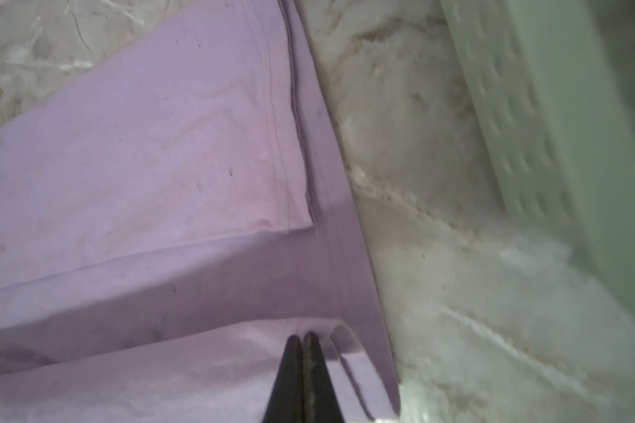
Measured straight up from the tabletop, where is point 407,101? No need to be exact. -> 0cm.
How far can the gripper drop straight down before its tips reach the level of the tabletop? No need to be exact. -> 5cm.
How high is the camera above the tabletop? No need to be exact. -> 14cm.
